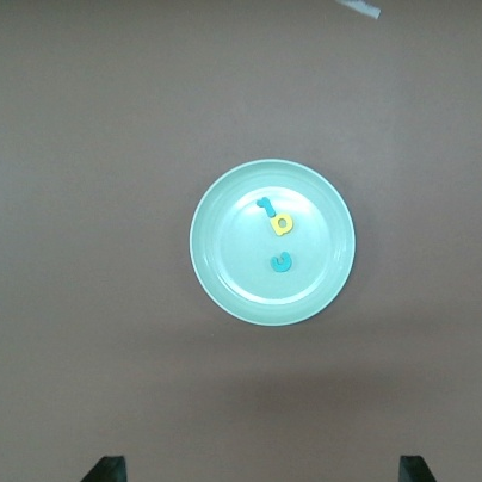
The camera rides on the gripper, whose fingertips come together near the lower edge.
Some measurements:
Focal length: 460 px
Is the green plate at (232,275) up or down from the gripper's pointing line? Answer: Up.
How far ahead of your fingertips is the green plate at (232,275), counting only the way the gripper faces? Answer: 0.416 m.
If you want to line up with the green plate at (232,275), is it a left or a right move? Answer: Left.
